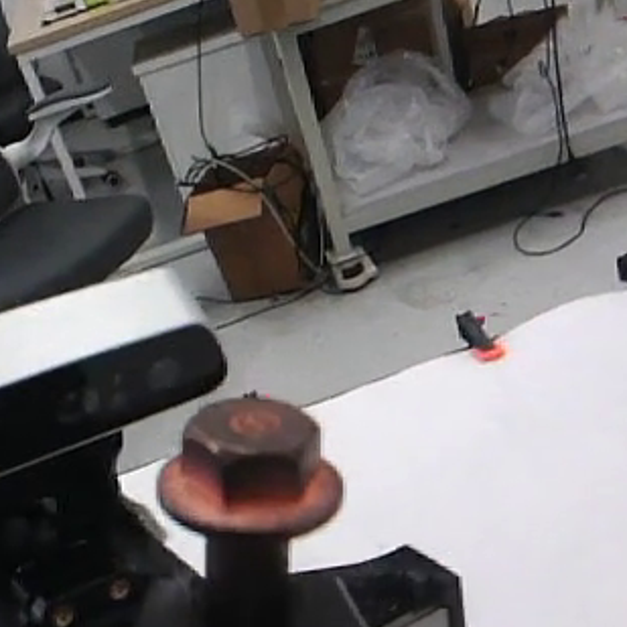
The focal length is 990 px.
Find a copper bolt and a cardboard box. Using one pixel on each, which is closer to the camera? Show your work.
Copper bolt: pixel (248, 483), depth ≈ 9.8 cm
Cardboard box: pixel (254, 252), depth ≈ 230.8 cm
Depths: 9.8 < 230.8
Answer: copper bolt
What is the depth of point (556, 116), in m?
2.29
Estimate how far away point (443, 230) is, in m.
2.49
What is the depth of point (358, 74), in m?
2.38
